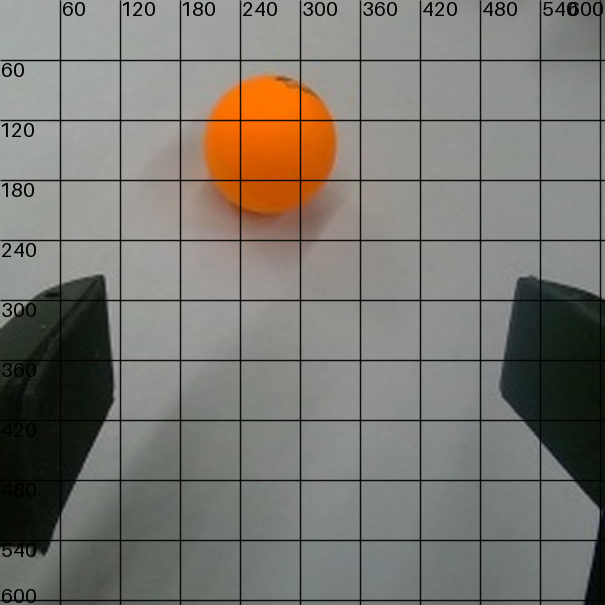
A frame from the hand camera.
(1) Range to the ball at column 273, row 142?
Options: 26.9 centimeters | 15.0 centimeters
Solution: 15.0 centimeters
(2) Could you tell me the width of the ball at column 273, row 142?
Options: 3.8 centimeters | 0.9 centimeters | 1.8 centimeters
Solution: 3.8 centimeters
